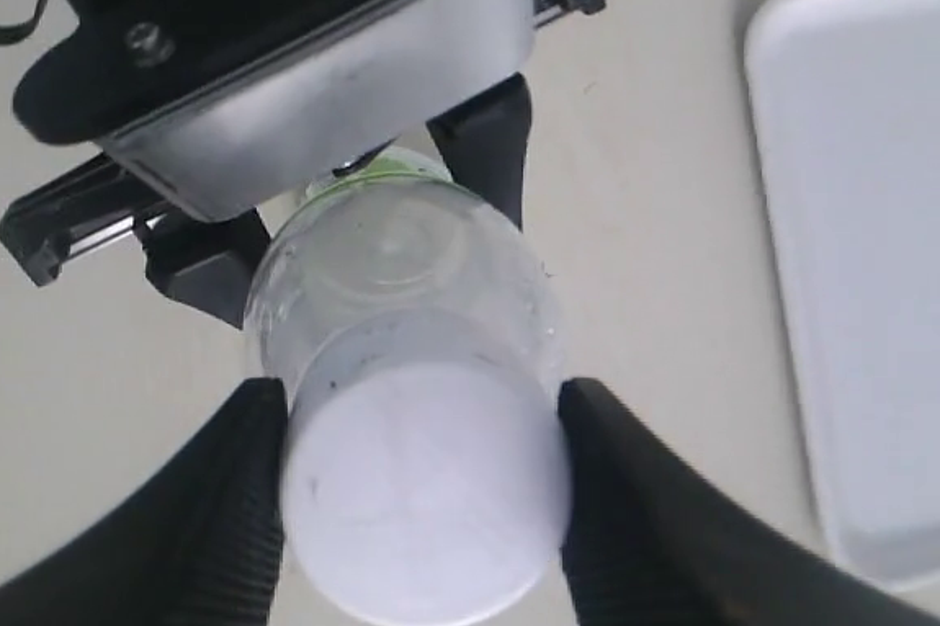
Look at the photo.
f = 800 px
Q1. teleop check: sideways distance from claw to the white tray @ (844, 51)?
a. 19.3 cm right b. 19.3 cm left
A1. a. 19.3 cm right

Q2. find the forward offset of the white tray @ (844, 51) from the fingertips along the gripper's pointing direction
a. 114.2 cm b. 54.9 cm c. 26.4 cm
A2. c. 26.4 cm

